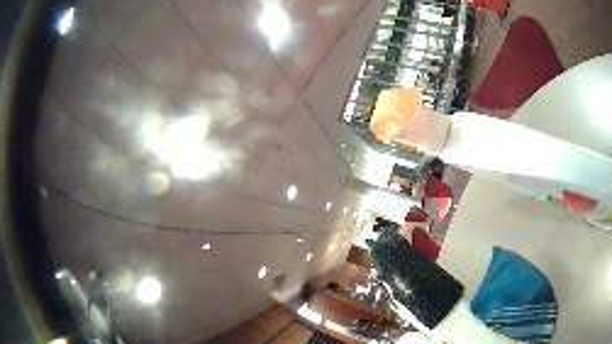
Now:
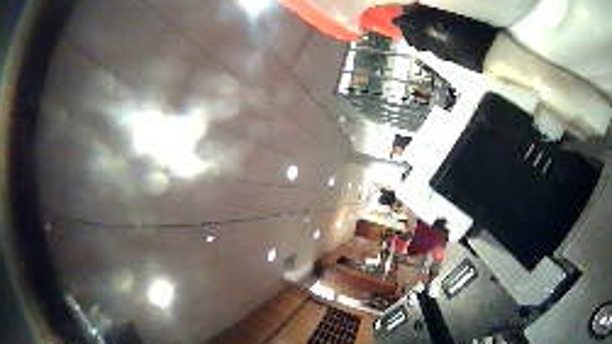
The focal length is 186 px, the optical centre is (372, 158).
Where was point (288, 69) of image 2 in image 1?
[295, 89]
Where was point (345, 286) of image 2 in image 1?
[332, 312]
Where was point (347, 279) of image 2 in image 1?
[335, 305]
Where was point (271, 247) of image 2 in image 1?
[263, 264]
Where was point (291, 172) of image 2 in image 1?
[290, 191]
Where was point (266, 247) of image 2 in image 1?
[258, 264]
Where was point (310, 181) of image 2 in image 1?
[308, 203]
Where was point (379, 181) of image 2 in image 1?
[375, 210]
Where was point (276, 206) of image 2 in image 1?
[272, 223]
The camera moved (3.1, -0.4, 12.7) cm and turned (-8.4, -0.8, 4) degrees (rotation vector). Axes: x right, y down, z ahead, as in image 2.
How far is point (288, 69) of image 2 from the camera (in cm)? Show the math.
Match in image 1: (295, 89)
Lens distortion: too large to triangulate
Depth ≈ 264.7 cm
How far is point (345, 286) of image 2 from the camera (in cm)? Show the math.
Match in image 1: (332, 312)
Lens distortion: too large to triangulate
Depth ≈ 489.4 cm
